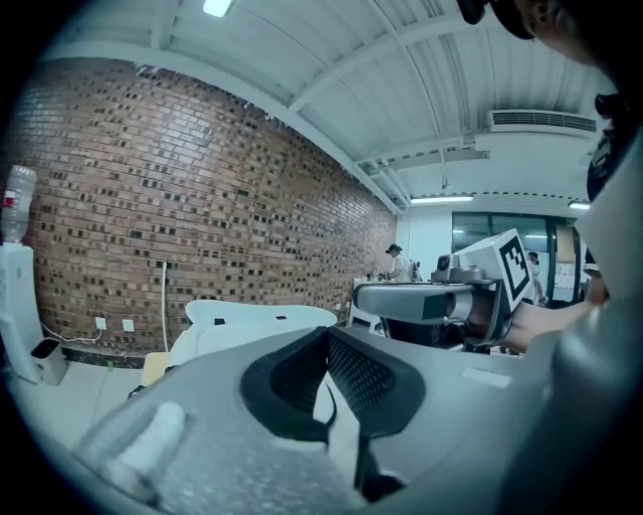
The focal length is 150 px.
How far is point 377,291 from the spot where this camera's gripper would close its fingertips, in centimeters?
4.3

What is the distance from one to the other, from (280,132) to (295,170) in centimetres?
43.6

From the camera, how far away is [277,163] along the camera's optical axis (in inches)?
51.65

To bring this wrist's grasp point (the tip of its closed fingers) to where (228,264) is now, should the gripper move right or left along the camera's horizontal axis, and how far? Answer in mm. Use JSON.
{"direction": "left", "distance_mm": 783}

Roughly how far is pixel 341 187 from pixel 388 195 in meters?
2.004

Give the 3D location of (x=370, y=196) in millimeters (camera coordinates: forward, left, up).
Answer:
(2595, -827, 1022)

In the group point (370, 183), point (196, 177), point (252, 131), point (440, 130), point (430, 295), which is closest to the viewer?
point (430, 295)

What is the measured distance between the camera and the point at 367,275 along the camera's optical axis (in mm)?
2698

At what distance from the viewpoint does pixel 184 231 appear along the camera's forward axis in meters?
0.847

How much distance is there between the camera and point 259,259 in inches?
50.93

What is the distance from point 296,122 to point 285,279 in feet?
5.677

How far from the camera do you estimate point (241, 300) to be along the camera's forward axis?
119.2cm

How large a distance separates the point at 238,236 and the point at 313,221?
844 mm

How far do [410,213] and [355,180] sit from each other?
211.0cm

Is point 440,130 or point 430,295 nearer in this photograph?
point 430,295

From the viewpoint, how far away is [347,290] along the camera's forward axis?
2.287 m

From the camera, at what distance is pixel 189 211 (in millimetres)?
856

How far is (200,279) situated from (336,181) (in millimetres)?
1860

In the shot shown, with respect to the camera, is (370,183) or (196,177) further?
(370,183)

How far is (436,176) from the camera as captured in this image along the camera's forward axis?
87.73 inches

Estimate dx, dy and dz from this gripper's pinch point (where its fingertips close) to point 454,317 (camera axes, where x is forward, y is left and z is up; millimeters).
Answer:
(-10, -102, -1)

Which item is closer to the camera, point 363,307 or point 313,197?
point 363,307

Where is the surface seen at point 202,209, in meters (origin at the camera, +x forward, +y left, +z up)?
(0.921, 0.902, 0.320)

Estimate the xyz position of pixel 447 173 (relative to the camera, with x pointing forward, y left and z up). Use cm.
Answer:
(203.9, -215.0, 139.0)

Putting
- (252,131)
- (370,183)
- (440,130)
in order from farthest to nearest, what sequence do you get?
1. (370,183)
2. (440,130)
3. (252,131)

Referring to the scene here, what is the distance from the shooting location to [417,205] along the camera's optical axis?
3.342 m

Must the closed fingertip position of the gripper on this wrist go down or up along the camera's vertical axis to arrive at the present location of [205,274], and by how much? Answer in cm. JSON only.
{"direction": "down", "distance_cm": 10.8}
